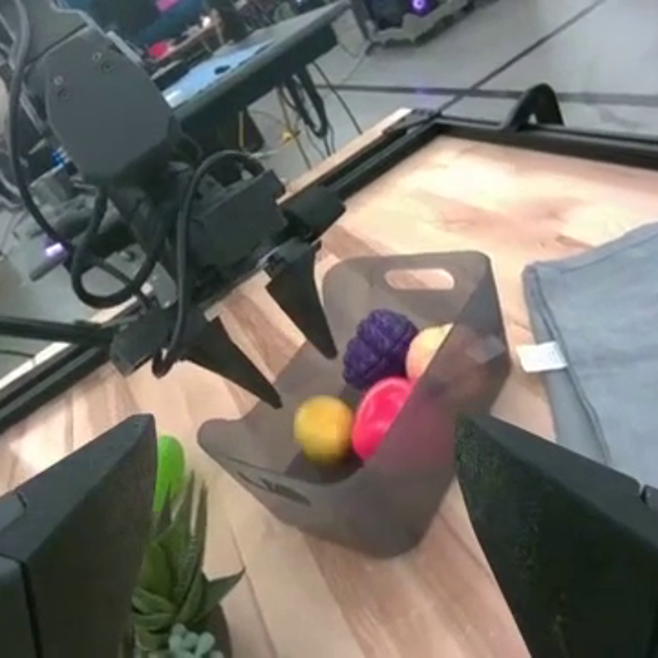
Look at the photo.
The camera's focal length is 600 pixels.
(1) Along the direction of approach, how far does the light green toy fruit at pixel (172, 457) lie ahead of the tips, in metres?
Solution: 0.312 metres
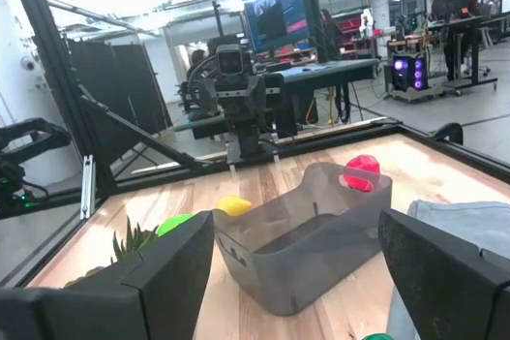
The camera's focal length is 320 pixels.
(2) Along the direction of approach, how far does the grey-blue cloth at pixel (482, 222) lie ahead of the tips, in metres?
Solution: 0.221 metres
